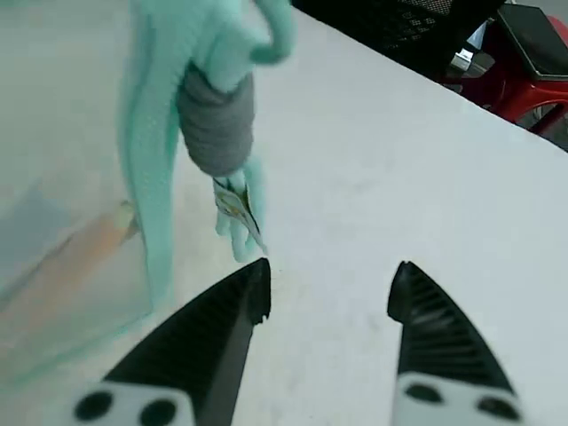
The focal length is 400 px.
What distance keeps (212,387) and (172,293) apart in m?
0.151

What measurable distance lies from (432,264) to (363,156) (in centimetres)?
9.6

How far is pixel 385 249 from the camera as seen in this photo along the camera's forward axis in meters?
0.283

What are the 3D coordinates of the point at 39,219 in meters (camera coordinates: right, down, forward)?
(-0.138, 0.003, 0.221)

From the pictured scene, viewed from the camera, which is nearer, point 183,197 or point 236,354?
point 236,354

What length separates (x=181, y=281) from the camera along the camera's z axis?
0.230 metres

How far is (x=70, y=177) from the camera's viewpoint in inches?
9.27

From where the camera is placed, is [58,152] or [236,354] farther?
[58,152]

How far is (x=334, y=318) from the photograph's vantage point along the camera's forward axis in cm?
24.9

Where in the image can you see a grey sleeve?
(217, 124)

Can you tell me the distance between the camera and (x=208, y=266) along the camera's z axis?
9.37 inches

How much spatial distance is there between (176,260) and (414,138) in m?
0.221

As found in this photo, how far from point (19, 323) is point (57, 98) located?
0.139m

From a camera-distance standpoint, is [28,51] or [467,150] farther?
[467,150]

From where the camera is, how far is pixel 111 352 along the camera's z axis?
205 millimetres

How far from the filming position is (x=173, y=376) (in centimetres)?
8.4

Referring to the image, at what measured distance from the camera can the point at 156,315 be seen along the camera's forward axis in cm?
21.9

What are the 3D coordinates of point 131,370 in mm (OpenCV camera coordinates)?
(-33, 33, 84)

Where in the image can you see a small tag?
(238, 207)
